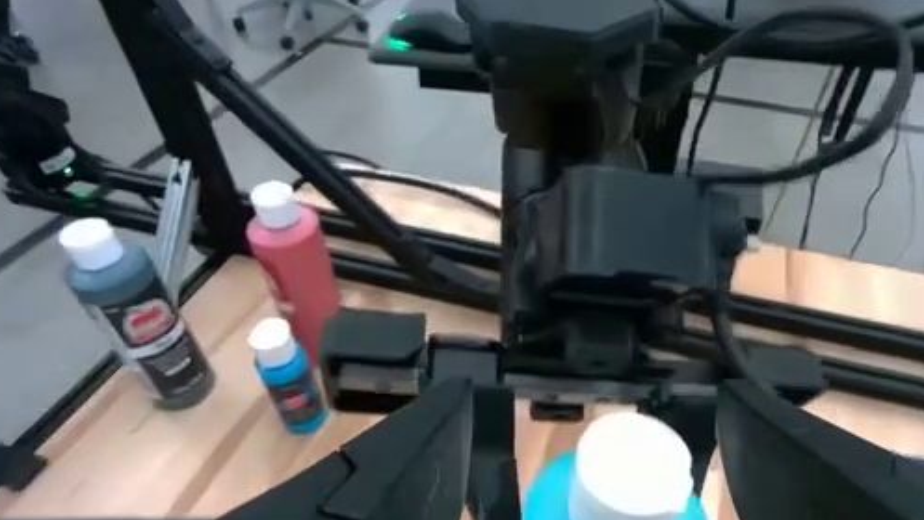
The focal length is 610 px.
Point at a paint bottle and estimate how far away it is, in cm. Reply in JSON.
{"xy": [116, 285], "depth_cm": 39.0}
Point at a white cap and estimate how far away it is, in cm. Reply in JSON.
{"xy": [633, 480], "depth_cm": 13.5}
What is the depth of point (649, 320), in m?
0.213
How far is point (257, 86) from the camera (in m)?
2.645
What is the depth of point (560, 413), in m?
0.250
